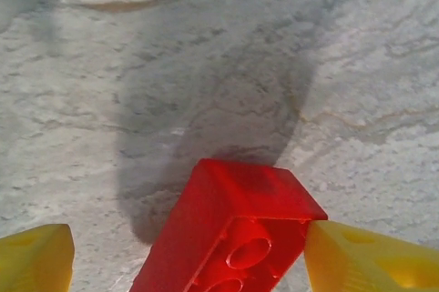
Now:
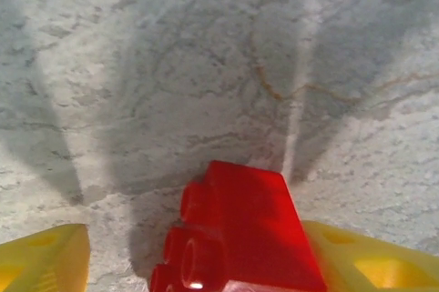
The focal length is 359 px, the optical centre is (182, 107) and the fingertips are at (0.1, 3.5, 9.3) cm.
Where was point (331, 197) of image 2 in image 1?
[337, 207]
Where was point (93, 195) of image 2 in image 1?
[145, 190]
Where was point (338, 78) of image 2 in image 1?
[349, 109]
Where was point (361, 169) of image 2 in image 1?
[361, 184]
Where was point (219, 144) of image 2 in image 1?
[254, 154]
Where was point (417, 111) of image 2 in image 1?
[407, 139]
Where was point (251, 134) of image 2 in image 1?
[280, 148]
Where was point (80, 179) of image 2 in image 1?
[137, 176]
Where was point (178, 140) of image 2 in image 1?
[222, 148]
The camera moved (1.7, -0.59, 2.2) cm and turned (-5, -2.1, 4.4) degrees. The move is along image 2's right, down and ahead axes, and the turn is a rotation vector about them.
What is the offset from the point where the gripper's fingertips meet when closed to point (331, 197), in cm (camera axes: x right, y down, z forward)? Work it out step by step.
Same point in image 1: (337, 207)
Lens distortion: small
Without the rotation = (337, 207) rotated by (5, 2.1, -4.4) degrees = (356, 163)
Parallax in y = 163 - 197 = -34 px
Pixels from centre = 163 - 107 = 56 px
Depth = (focal length * move down - pixels from centre * move ahead) / parallax = (359 * (-0.59) - 56 * 2.2) / (-34) = (-211.81 - 123.2) / (-34) = -335.01 / (-34) = 9.9 cm
Right of the camera = (x - centre x) * depth / focal length = (331 - 182) * 9.9 / 359 = 4.1 cm
Down from the camera = (y - centre y) * depth / focal length = (197 - 107) * 9.9 / 359 = 2.5 cm
Offset = (right, down, depth) - fingertips = (4.1, 2.5, 9.9) - (0.1, 3.5, 9.3) = (4.0, -1.0, 0.6) cm
If I closed now, would that point be between the fingertips? maybe
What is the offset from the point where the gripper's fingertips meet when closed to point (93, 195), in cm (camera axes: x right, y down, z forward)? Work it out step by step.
Same point in image 1: (145, 190)
Lens distortion: small
Without the rotation = (145, 190) rotated by (5, 2.1, -4.4) degrees = (164, 159)
Parallax in x = 164 - 93 = 71 px
Pixels from centre = 164 - 182 = -18 px
Depth = (focal length * move right - pixels from centre * move ahead) / parallax = (359 * 1.7 - (-18) * 2.2) / 71 = (610.3 - (-39.6)) / 71 = 649.9 / 71 = 9.2 cm
Right of the camera = (x - centre x) * depth / focal length = (93 - 182) * 9.2 / 359 = -2.3 cm
Down from the camera = (y - centre y) * depth / focal length = (195 - 107) * 9.2 / 359 = 2.3 cm
Offset = (right, down, depth) - fingertips = (-2.3, 2.3, 9.2) - (0.1, 3.5, 9.3) = (-2.4, -1.2, -0.1) cm
If I closed now, would that point be between the fingertips? maybe
